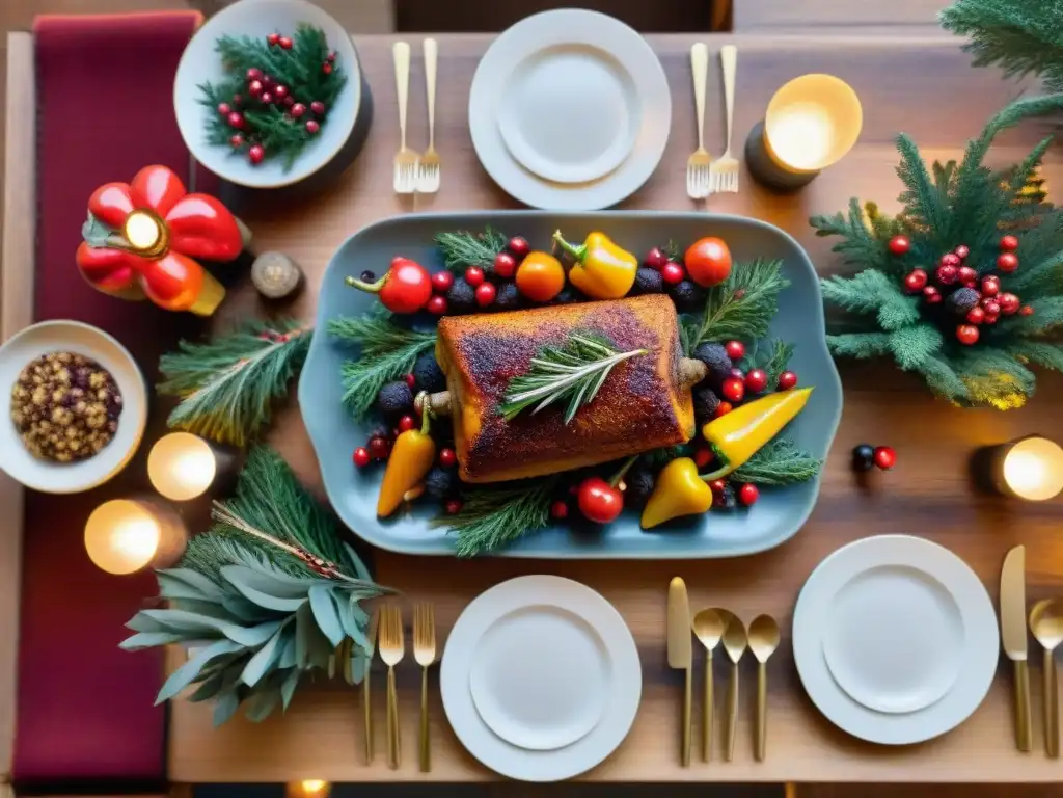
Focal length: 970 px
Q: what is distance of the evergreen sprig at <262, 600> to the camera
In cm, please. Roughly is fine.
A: The depth is 99 centimeters.
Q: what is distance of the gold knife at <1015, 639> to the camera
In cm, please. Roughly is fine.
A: The depth is 112 centimeters.
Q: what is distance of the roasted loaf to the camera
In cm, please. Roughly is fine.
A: The depth is 106 centimeters.
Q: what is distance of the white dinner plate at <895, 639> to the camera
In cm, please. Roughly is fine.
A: The depth is 112 centimeters.
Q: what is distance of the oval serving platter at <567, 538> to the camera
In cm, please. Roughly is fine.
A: The depth is 111 centimeters.
